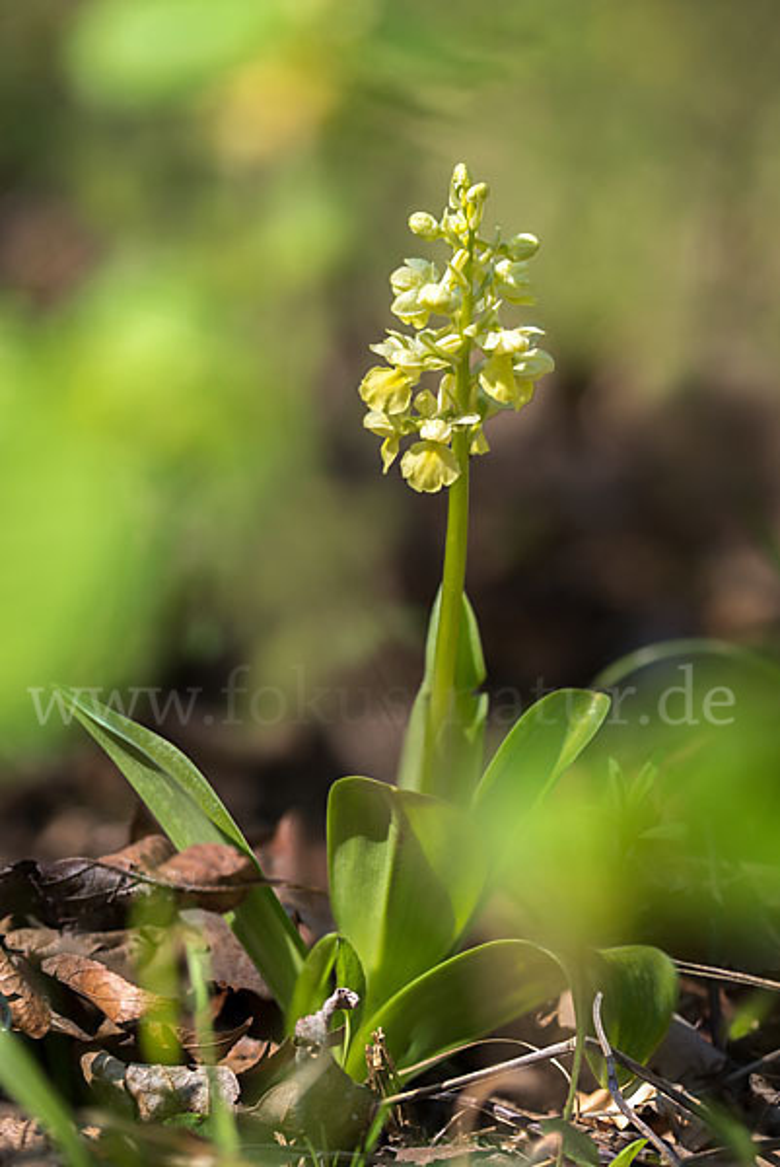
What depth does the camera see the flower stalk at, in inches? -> 14.4 in
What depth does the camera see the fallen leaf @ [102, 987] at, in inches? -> 14.6 in
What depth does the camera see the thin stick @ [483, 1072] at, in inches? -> 14.1 in
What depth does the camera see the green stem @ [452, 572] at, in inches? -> 14.7 in
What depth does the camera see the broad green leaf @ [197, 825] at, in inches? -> 15.0 in
